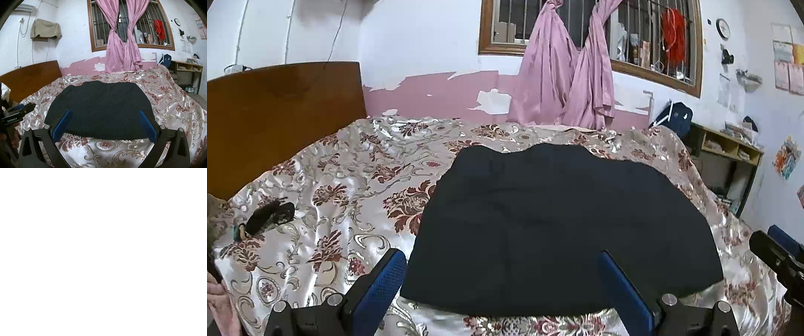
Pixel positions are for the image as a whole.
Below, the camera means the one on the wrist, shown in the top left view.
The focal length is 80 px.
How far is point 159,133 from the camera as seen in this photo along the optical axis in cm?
5.6

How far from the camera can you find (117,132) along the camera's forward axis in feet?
0.750

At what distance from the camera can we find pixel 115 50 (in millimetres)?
1304

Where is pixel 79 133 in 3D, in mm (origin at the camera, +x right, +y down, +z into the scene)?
(-99, 180, 269)

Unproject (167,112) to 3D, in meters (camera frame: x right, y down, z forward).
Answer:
(0.389, 0.153, 0.358)

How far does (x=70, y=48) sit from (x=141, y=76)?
1.535 m

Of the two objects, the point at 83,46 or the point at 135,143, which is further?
the point at 83,46

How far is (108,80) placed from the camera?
1.094 meters

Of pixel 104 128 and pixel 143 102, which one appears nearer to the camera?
pixel 104 128

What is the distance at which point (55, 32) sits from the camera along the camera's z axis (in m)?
1.234

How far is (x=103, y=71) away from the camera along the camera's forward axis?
154.9cm

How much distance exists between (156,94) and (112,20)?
1.461 m

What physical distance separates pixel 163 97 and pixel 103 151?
57.1 centimetres

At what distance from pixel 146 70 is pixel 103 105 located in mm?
1295

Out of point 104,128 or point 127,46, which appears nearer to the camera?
point 104,128

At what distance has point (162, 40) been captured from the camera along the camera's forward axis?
1096 millimetres

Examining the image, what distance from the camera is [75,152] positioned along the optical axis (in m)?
0.226
